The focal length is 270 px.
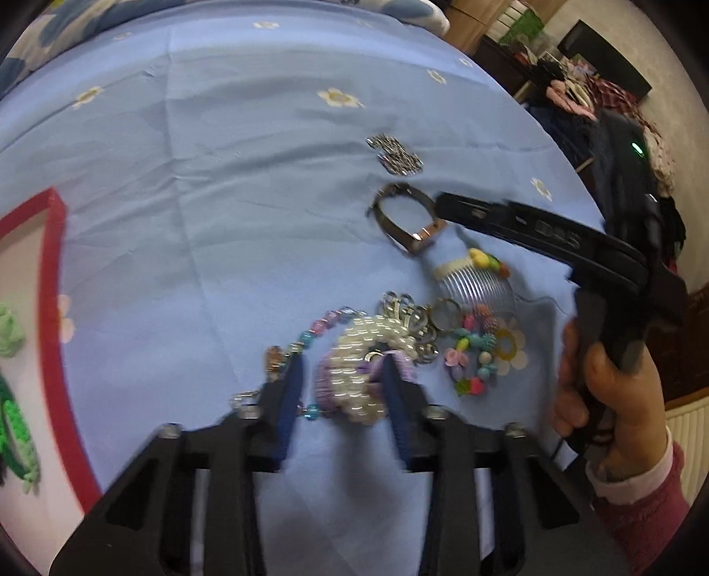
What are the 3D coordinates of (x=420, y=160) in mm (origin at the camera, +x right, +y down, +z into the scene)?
(79, -132, 245)

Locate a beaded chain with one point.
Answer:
(306, 341)

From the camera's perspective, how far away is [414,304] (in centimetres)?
17.6

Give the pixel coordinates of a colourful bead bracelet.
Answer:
(474, 355)

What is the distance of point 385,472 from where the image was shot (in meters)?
0.128

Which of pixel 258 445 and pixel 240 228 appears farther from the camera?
pixel 240 228

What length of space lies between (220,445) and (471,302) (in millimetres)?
181

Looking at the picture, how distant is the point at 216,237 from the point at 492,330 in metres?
0.202

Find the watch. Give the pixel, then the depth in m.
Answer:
[408,222], 0.205 m

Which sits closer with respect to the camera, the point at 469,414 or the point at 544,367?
the point at 469,414

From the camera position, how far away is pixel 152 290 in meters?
0.131

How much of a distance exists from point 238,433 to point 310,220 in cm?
14.3

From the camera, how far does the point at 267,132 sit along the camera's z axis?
0.653 ft

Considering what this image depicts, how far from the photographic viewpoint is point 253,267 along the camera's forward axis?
0.155m

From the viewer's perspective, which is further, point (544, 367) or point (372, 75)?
point (372, 75)

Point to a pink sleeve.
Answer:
(647, 509)

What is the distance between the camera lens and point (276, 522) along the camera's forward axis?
101 millimetres

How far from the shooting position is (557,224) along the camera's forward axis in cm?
9.7

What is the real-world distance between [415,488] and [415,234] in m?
0.169

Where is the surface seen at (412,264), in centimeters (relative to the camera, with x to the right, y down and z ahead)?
(5.1, -2.0, 19.0)

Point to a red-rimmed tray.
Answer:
(53,275)

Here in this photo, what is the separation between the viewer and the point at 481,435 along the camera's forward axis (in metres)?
0.070
